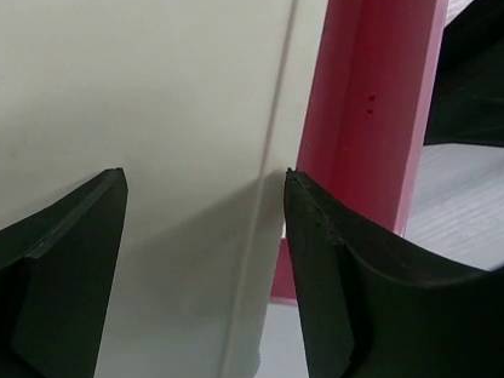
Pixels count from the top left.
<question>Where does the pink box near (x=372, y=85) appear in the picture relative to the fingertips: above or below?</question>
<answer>above</answer>
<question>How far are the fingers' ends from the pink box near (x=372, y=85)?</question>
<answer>0.093 metres</answer>
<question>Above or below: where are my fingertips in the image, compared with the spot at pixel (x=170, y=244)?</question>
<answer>above</answer>
